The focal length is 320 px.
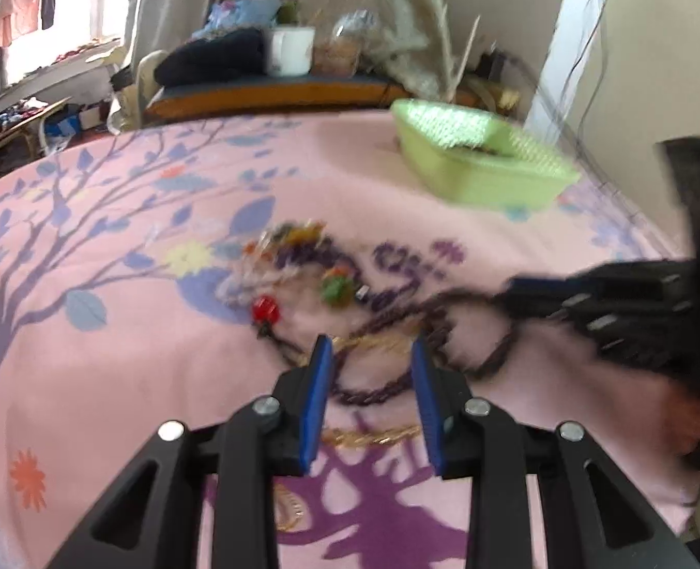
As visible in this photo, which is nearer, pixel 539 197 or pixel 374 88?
pixel 539 197

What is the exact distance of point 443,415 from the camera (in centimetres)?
7.6

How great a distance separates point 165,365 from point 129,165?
265mm

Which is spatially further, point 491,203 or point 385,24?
point 385,24

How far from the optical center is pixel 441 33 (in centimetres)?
37.1

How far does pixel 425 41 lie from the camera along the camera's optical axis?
0.397 m

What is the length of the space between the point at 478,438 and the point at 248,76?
1.767ft

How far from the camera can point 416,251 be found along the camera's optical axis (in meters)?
0.209

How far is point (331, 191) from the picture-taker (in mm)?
254

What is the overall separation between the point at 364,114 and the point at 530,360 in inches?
16.56

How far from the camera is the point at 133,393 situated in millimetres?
118

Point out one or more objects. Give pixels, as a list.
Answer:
- gold chain (376, 434)

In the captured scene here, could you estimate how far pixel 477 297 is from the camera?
0.608ft

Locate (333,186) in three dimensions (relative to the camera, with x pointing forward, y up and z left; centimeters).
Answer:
(26.0, 8.2, 1.5)

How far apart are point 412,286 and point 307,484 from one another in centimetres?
12.4

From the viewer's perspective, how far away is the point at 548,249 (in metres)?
0.232

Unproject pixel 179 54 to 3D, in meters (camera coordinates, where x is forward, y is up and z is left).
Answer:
(0.337, 0.343, 0.267)

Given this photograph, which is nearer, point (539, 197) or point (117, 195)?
point (117, 195)
